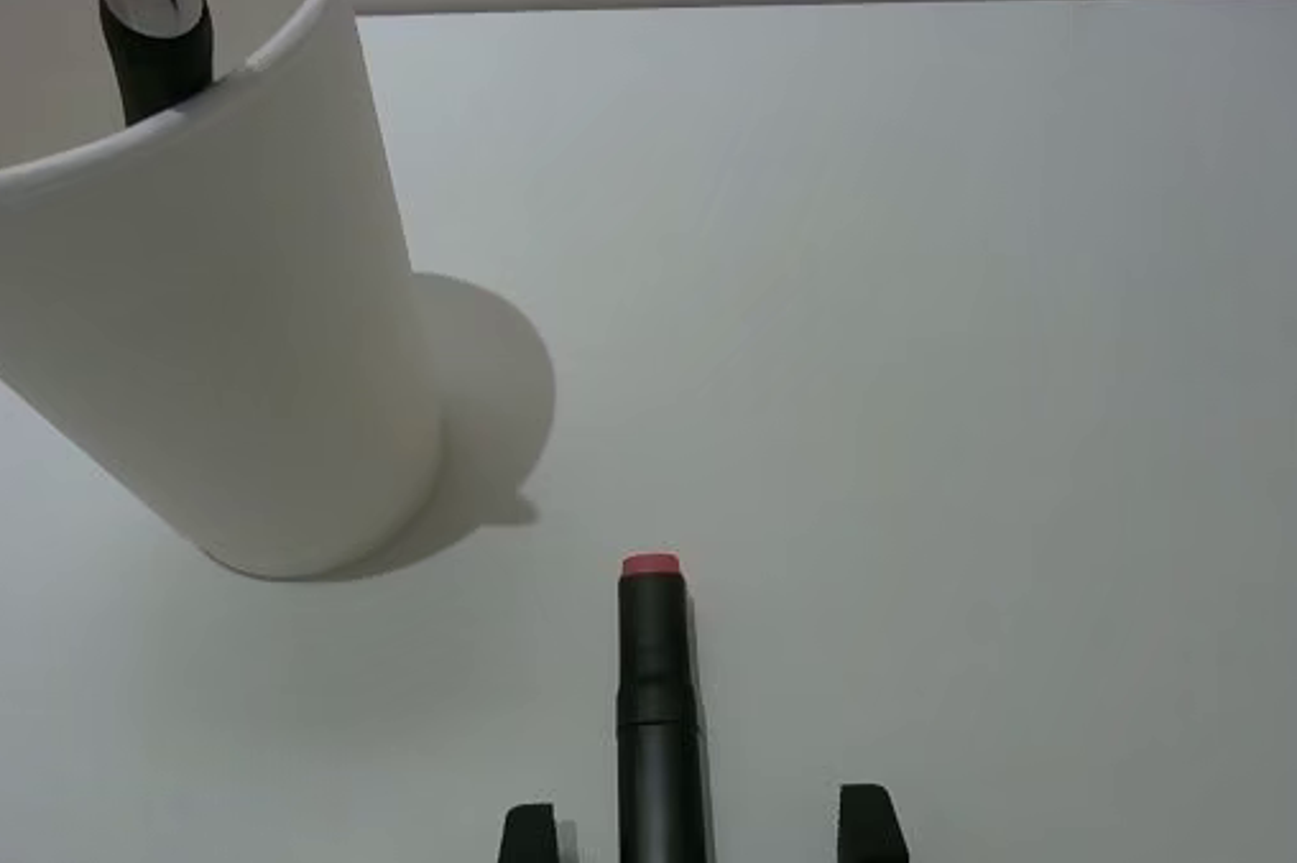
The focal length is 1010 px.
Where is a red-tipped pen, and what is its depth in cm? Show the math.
Location: (657, 772)
Edge pixels: (619, 802), (708, 799)
Apparent span = sqrt((708 - 619)^2 + (802 - 799)^2) = 89 px
True span ≈ 1.7 cm
Distance = focal length * true span / apparent span = 1010 * 1.7 / 89 = 19.3 cm
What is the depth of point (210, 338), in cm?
14.8
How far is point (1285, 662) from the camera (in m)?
0.207
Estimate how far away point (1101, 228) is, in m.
0.263
